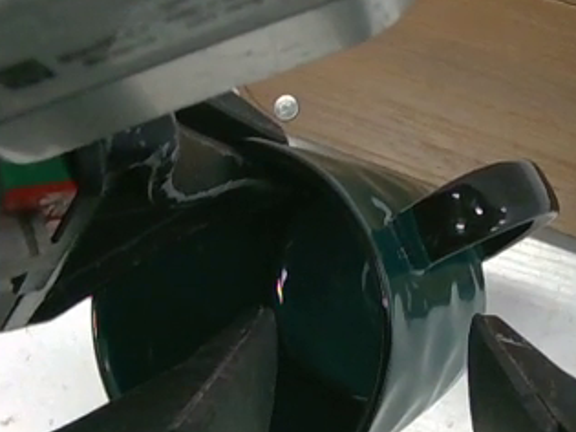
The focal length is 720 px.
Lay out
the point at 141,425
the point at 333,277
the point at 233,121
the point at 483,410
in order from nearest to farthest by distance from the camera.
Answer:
the point at 141,425 → the point at 483,410 → the point at 233,121 → the point at 333,277

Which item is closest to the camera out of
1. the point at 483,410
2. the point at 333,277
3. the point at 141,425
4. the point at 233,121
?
the point at 141,425

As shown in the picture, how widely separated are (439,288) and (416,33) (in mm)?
180

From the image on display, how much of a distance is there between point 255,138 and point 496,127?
0.161 metres

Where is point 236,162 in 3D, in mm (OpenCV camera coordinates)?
(-11, -12, 170)

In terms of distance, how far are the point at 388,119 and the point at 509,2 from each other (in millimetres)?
74

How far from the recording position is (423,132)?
1.035ft

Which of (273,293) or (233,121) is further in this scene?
(273,293)

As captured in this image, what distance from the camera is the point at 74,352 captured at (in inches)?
15.09

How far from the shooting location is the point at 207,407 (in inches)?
3.69

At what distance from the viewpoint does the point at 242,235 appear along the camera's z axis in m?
0.224

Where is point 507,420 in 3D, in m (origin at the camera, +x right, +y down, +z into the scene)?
(0.030, 0.028, 0.096)

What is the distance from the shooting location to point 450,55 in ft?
1.037

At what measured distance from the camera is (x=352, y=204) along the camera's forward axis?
0.536 ft

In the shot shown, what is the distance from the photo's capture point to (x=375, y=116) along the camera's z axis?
32.3cm

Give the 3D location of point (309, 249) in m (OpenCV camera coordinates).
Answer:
(0.007, 0.011, 0.229)

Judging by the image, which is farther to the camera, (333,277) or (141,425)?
(333,277)

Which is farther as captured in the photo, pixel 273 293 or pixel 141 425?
pixel 273 293

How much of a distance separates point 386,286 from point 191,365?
5.8 centimetres

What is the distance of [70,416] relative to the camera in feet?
1.244

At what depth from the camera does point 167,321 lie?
0.687 feet

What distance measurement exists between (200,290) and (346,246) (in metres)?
0.046
